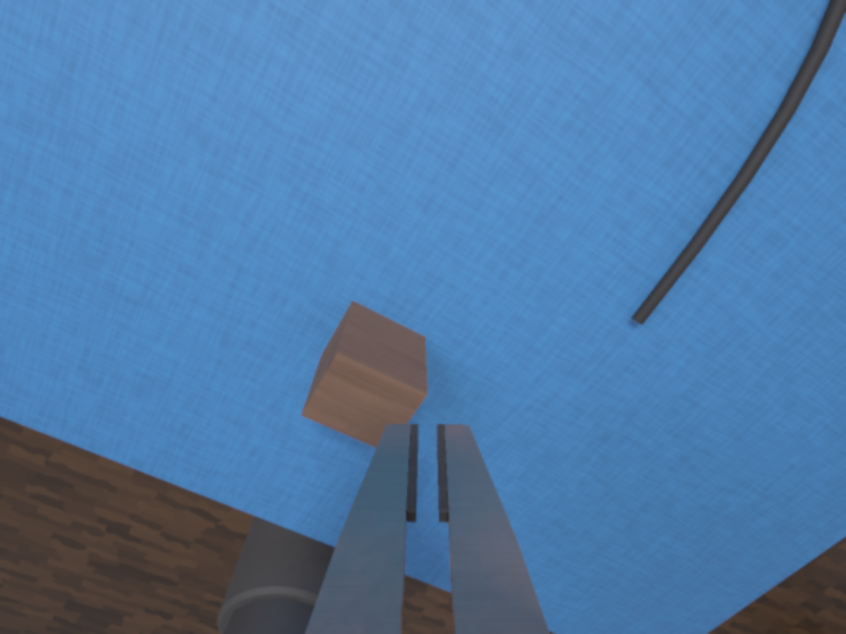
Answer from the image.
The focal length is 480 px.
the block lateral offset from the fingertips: left: 1 inch
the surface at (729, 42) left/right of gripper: right
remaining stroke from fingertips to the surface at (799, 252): 5 inches
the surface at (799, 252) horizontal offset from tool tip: right: 7 inches
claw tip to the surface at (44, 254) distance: 9 inches
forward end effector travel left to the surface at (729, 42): 5 inches
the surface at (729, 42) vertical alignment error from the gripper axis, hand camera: up: 4 inches
